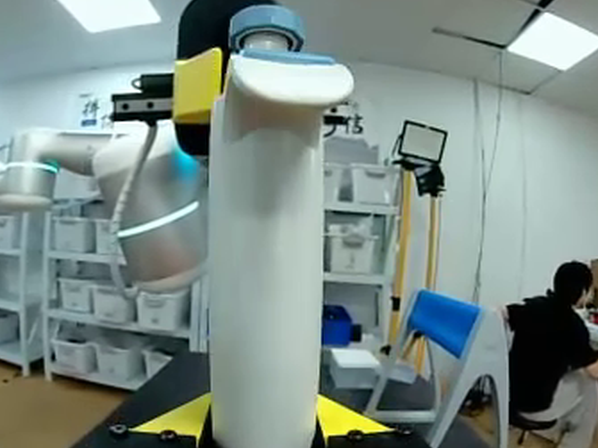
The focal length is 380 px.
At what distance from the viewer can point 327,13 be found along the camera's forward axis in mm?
2223

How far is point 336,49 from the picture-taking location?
8.835 ft

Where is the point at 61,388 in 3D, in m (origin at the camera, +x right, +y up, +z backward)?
(-1.656, -1.125, -2.071)

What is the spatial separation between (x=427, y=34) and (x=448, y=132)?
2.711 feet

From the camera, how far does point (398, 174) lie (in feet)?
7.252

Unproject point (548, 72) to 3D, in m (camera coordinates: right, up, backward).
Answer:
(2.060, 1.287, -2.410)

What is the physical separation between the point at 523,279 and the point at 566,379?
1509mm

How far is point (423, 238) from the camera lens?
8.909 feet

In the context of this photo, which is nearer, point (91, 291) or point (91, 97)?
point (91, 291)

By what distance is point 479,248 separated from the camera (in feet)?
9.000

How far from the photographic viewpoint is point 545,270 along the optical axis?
8.966 ft

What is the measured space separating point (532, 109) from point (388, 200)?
194.7 centimetres

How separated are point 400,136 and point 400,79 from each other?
1.122m

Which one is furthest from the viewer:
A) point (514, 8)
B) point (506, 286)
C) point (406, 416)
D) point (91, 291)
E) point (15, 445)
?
point (506, 286)

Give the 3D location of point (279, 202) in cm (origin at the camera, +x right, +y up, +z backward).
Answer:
(-0.4, 0.5, -8.3)

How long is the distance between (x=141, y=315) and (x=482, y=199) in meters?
2.636

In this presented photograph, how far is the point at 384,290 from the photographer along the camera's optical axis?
104.16 inches

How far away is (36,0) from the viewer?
1.743m

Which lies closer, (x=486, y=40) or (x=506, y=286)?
(x=486, y=40)

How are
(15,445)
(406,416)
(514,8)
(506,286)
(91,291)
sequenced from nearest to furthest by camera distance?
(406,416), (15,445), (514,8), (91,291), (506,286)

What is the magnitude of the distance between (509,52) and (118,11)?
278.7 cm

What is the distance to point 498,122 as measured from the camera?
9.249ft

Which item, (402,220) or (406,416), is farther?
(402,220)
